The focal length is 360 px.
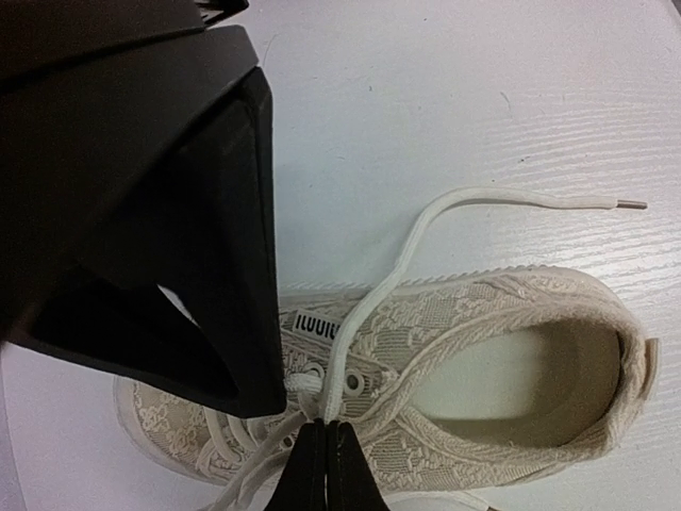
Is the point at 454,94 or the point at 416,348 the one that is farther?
the point at 454,94

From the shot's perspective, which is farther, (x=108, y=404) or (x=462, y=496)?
(x=108, y=404)

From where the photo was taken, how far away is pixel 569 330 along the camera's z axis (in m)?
0.104

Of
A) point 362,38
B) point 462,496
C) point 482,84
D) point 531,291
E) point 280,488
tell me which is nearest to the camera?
point 280,488

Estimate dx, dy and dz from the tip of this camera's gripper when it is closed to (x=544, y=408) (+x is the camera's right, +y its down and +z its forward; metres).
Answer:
(0.075, 0.005, 0.011)

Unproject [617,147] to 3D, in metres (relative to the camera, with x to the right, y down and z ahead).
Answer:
(0.144, -0.051, 0.138)

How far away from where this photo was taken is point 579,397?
0.327 feet

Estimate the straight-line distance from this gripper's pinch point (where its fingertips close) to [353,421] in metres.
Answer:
0.009

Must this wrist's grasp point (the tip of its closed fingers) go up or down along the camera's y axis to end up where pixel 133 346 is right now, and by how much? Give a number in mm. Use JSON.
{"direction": "up", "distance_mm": 30}

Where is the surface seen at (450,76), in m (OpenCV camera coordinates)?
(0.064, -0.093, 0.173)

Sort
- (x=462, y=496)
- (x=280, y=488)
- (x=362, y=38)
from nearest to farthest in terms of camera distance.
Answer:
(x=280, y=488), (x=462, y=496), (x=362, y=38)

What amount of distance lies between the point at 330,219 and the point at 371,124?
5.6 centimetres

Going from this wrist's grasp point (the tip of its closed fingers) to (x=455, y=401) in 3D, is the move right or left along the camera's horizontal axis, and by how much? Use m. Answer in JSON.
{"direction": "right", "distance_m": 0.044}

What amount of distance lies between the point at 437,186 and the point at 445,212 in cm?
1.3

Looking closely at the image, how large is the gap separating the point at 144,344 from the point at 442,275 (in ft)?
0.423

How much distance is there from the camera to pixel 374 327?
109mm

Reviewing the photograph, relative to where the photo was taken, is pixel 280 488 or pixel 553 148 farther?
pixel 553 148

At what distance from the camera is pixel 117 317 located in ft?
0.237

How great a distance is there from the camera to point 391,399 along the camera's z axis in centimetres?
9.6

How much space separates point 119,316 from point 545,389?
133 mm

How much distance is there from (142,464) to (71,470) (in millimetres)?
128

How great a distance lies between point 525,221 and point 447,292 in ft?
0.235

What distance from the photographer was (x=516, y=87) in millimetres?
160

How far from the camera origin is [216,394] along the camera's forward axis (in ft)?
0.260

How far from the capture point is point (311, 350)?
11.7cm

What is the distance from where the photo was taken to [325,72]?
20.0 cm

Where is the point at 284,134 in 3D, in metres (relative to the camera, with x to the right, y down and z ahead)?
(-0.027, -0.066, 0.202)
